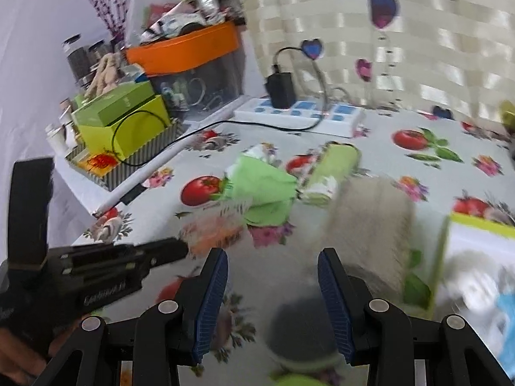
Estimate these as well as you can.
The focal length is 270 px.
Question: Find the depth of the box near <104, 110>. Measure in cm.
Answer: The camera is 38.1 cm from the box near <104, 110>.

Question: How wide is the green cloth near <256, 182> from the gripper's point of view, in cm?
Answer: About 7.3 cm across.

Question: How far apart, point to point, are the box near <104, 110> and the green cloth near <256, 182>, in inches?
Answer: Approximately 12.6 in.

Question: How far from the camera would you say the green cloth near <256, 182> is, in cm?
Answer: 27.5 cm or so.

